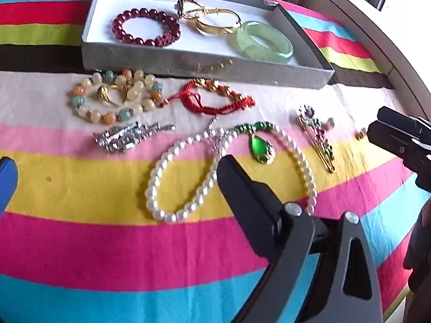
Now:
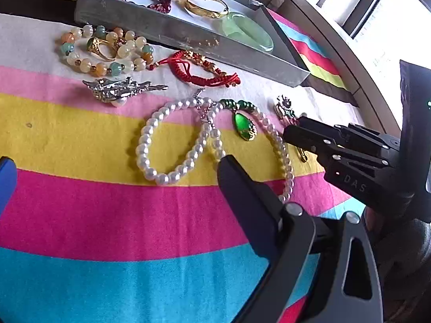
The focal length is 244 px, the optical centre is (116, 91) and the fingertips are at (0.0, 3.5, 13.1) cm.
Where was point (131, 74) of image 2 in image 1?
[141, 117]
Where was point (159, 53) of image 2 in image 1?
[169, 87]
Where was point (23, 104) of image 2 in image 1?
[42, 160]
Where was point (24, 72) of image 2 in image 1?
[41, 129]
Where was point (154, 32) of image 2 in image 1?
[163, 66]
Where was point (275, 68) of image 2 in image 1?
[295, 75]
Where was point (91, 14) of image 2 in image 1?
[98, 61]
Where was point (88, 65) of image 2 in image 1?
[98, 116]
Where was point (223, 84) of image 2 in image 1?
[237, 109]
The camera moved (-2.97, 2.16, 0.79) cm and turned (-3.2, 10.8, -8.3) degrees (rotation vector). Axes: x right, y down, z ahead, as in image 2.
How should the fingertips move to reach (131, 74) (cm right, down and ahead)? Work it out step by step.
Match in image 1: (141, 117)
Lens distortion: small
Without the rotation = (141, 117) rotated by (3.2, -10.8, 8.3) degrees = (92, 103)
Shift in x = 92 - 131 = -39 px
Pixels from centre = 92 - 116 = -24 px
Depth = (focal length * move right - pixels from centre * move ahead) / shift = (244 * (-2.97) - (-24) * 0.79) / (-39) = (-724.68 - (-18.96)) / (-39) = -705.72 / (-39) = 18.1 cm
Right of the camera = (x - centre x) * depth / focal length = (131 - 116) * 18.1 / 244 = 1.1 cm
Down from the camera = (y - centre y) * depth / focal length = (74 - 91) * 18.1 / 244 = -1.3 cm
Offset = (right, down, depth) - fingertips = (1.1, -1.3, 18.1) - (0.0, 3.5, 13.1) = (1.1, -4.8, 5.0) cm
Between the fingers? no
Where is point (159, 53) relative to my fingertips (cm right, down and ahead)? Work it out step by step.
Match in image 1: (169, 87)
Lens distortion: small
Without the rotation = (169, 87) rotated by (3.2, -10.8, 8.3) degrees = (123, 78)
Shift in x = 123 - 159 = -36 px
Pixels from centre = 123 - 116 = 7 px
Depth = (focal length * move right - pixels from centre * move ahead) / shift = (244 * (-2.97) - 7 * 0.79) / (-36) = (-724.68 - 5.53) / (-36) = -730.21 / (-36) = 20.3 cm
Right of the camera = (x - centre x) * depth / focal length = (159 - 116) * 20.3 / 244 = 3.6 cm
Down from the camera = (y - centre y) * depth / focal length = (53 - 91) * 20.3 / 244 = -3.2 cm
Offset = (right, down, depth) - fingertips = (3.6, -3.2, 20.3) - (0.0, 3.5, 13.1) = (3.6, -6.7, 7.2) cm
Between the fingers? no
